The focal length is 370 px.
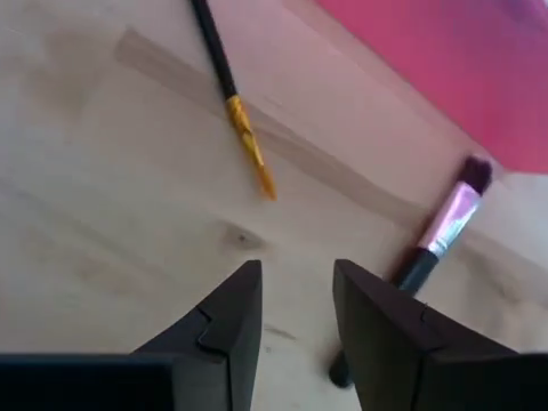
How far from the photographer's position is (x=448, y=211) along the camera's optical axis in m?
0.184

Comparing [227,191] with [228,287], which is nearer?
[228,287]

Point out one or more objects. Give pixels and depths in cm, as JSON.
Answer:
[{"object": "pink ferrule", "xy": [444, 228], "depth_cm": 18.0}]

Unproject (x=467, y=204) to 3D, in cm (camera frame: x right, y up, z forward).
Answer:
(9.7, 0.0, 18.7)

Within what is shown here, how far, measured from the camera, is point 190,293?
12.9 centimetres

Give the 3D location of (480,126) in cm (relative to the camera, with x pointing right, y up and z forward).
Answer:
(10.4, 4.0, 18.8)

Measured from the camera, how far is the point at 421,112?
184 millimetres

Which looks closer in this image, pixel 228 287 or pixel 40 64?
pixel 228 287

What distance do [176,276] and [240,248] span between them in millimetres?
25

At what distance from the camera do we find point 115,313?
11.7cm

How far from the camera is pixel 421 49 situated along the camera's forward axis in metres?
0.154

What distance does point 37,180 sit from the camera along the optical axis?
10.7cm

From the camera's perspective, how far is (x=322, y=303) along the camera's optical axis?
0.155 metres

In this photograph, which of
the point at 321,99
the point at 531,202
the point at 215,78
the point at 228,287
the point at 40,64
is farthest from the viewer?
the point at 531,202

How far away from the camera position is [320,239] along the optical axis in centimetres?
15.5

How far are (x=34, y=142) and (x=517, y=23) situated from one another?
0.512 feet

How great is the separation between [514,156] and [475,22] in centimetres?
10.1

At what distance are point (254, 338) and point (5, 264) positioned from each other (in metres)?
0.076
